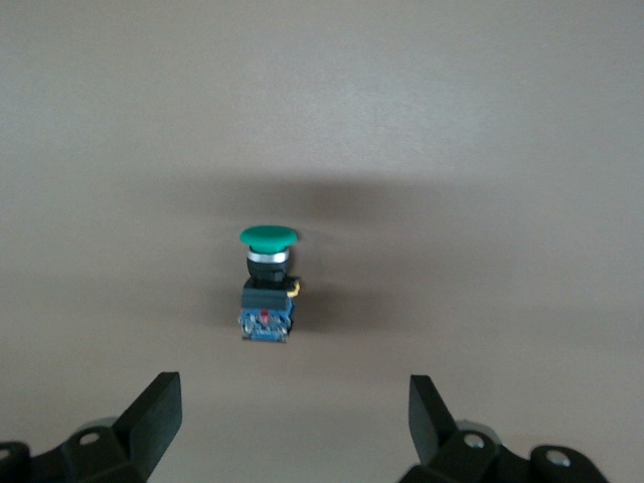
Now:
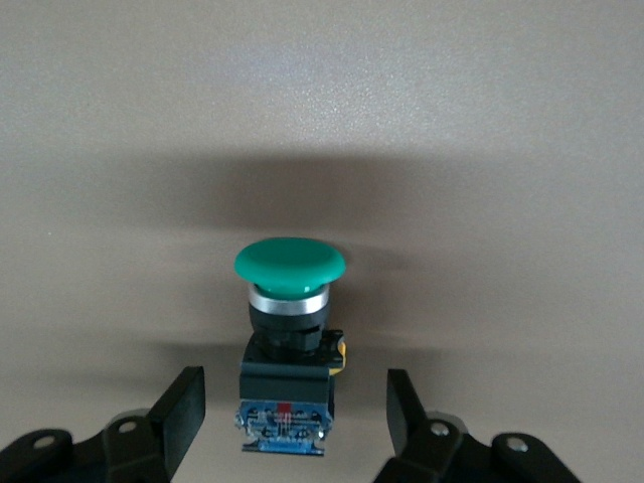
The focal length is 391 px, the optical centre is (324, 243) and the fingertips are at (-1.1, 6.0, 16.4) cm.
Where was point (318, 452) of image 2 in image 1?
[282, 340]
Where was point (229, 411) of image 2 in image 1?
[234, 320]
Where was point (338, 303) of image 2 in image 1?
[297, 261]
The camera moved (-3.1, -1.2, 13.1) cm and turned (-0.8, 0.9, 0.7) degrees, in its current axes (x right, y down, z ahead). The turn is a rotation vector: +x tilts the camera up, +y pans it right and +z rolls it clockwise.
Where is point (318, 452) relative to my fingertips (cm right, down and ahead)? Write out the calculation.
Same point in image 1: (282, 340)
Lens distortion: small
Corrected for the turn = (282, 340) rotated by (0.8, -0.9, -0.7) degrees = (277, 335)
Parallax in y = 335 - 452 = -117 px
Pixels from centre = 335 - 243 = 92 px
Depth = (focal length * move down - pixels from centre * move ahead) / parallax = (391 * (-1.2) - 92 * 13.1) / (-117) = (-469.2 - 1205.2) / (-117) = -1674.4 / (-117) = 14.3 cm
Right of the camera = (x - centre x) * depth / focal length = (318 - 324) * 14.3 / 391 = -0.2 cm
Down from the camera = (y - centre y) * depth / focal length = (452 - 243) * 14.3 / 391 = 7.6 cm
From the fingertips = (right, down, depth) - fingertips = (-0.2, 7.6, 14.3) - (-1.1, 6.0, 16.4) = (0.9, 1.6, -2.1) cm
If I closed now, would that point be between the fingertips? maybe
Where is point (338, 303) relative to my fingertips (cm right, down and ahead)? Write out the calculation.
Same point in image 1: (297, 261)
Lens distortion: small
Corrected for the turn = (297, 261) rotated by (0.8, -0.9, -0.7) degrees = (291, 256)
Parallax in x = 291 - 338 = -47 px
Pixels from centre = 291 - 324 = -33 px
Depth = (focal length * move right - pixels from centre * move ahead) / parallax = (391 * (-3.1) - (-33) * 13.1) / (-47) = (-1212.1 - (-432.3)) / (-47) = -779.8 / (-47) = 16.6 cm
Right of the camera = (x - centre x) * depth / focal length = (338 - 324) * 16.6 / 391 = 0.6 cm
Down from the camera = (y - centre y) * depth / focal length = (303 - 243) * 16.6 / 391 = 2.5 cm
From the fingertips = (right, down, depth) - fingertips = (0.6, 2.5, 16.6) - (-1.1, 6.0, 16.4) = (1.7, -3.5, 0.2) cm
If I closed now, would that point be between the fingertips? no
